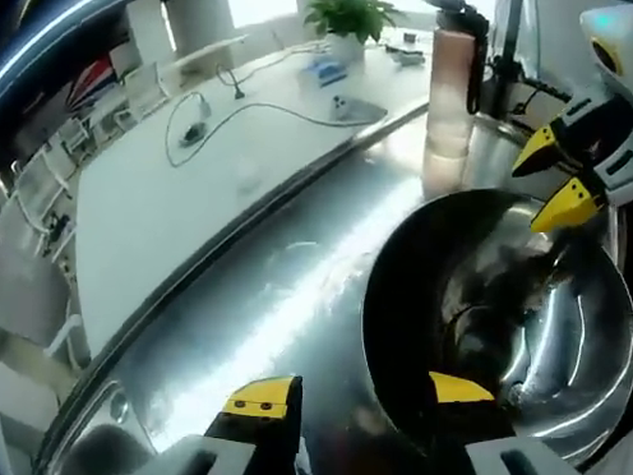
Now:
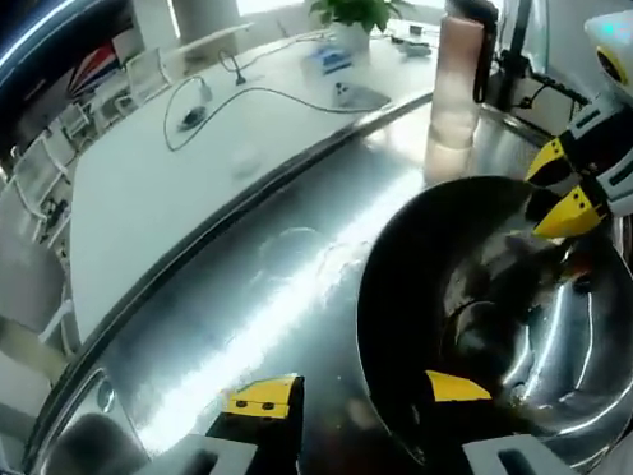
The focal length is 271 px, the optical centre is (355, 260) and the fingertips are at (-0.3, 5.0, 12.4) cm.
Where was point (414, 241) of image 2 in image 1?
[413, 254]
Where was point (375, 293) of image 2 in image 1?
[379, 301]
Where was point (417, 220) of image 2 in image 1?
[418, 231]
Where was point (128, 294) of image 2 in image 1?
[138, 307]
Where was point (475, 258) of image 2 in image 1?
[471, 266]
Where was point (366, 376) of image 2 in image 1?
[373, 381]
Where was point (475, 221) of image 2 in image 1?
[471, 231]
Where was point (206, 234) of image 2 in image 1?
[213, 250]
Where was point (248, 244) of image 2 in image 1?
[253, 258]
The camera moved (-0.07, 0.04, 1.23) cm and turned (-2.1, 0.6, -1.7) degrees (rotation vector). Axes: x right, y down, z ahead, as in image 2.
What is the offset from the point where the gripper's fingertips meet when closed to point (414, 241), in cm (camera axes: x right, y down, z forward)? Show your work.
In image 1: (413, 254)
Lens distortion: small
Without the rotation = (413, 254) rotated by (2.1, -0.6, 1.7) degrees = (410, 246)
Parallax in y = 246 - 241 = 5 px, too small to triangulate
Estimated depth ≈ 15.3 cm
Right of the camera = (x - centre x) · depth / focal length = (414 - 355) · 15.3 / 271 = 3.3 cm
Down from the camera = (y - centre y) · depth / focal length = (241 - 260) · 15.3 / 271 = -1.1 cm
Offset = (right, down, depth) - fingertips = (3.3, -1.1, 15.3) - (-0.3, 5.0, 12.4) = (3.6, -6.1, 2.9) cm
Would closing now pinch that exact spot? no
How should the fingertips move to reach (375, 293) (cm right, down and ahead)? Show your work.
In image 1: (379, 301)
Lens distortion: small
Without the rotation = (379, 301) rotated by (2.1, -0.6, 1.7) degrees = (375, 292)
Parallax in y = 292 - 293 = -1 px, too small to triangulate
Estimated depth ≈ 13.3 cm
Right of the camera = (x - centre x) · depth / focal length = (375 - 355) · 13.3 / 271 = 1.0 cm
Down from the camera = (y - centre y) · depth / focal length = (293 - 260) · 13.3 / 271 = 1.6 cm
Offset = (right, down, depth) - fingertips = (1.0, 1.6, 13.3) - (-0.3, 5.0, 12.4) = (1.3, -3.4, 0.9) cm
Would closing now pinch that exact spot? no
